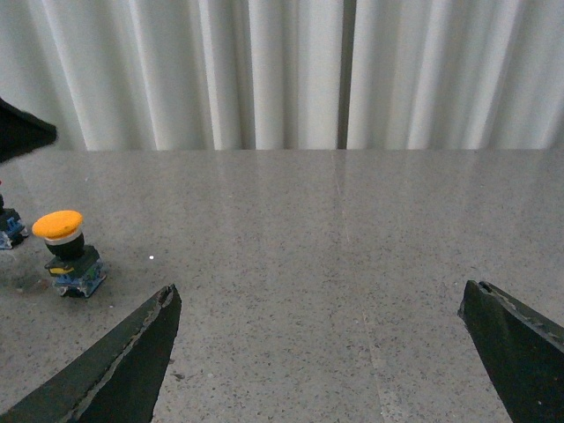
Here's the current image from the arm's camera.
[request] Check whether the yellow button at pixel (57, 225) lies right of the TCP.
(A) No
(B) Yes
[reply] (A)
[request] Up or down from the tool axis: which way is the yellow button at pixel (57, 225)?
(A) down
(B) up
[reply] (A)
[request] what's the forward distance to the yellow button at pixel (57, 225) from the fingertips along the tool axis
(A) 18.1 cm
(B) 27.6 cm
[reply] (A)
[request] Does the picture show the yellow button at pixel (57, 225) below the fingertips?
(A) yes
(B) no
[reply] (B)
